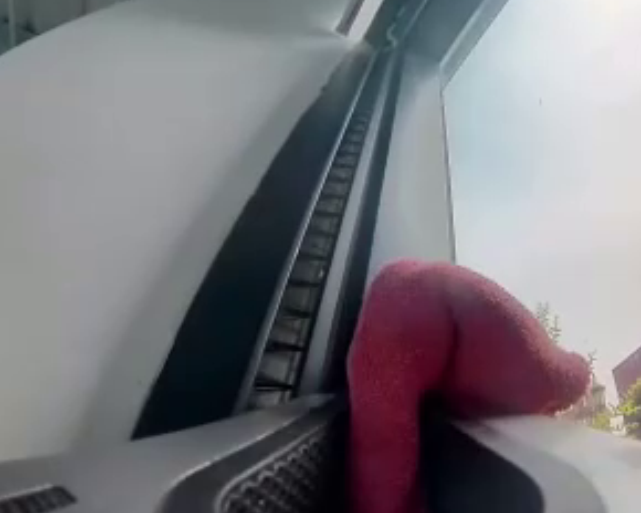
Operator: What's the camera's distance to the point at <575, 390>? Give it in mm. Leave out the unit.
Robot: 78
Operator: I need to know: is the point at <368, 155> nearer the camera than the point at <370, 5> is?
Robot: Yes
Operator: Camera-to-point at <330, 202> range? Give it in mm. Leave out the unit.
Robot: 171
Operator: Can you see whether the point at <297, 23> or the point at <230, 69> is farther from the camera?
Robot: point at <297, 23>
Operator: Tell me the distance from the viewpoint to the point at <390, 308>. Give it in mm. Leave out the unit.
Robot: 97
